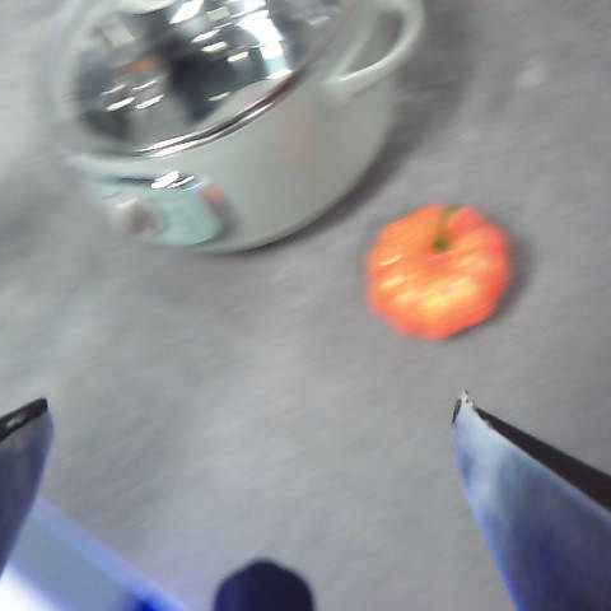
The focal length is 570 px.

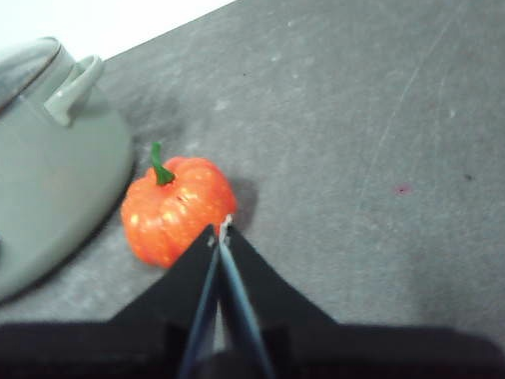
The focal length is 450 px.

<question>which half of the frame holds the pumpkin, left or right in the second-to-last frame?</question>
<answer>right</answer>
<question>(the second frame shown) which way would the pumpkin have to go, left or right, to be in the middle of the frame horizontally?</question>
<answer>right</answer>
